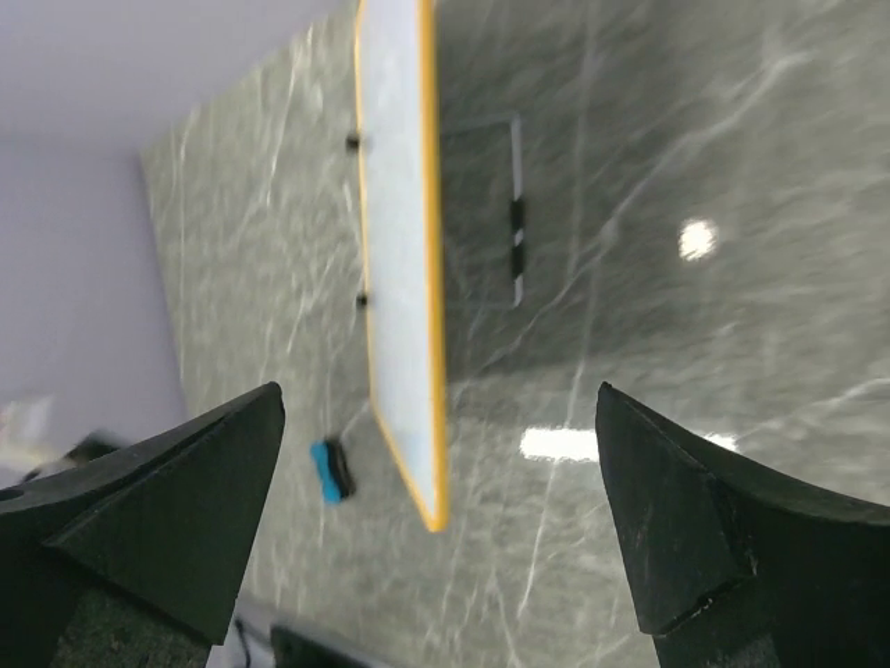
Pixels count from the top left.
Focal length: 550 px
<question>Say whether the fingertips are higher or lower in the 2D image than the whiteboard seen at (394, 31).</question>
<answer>lower</answer>
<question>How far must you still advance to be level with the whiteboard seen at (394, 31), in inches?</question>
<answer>9.2 inches</answer>
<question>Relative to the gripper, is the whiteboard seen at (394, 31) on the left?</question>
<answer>yes</answer>
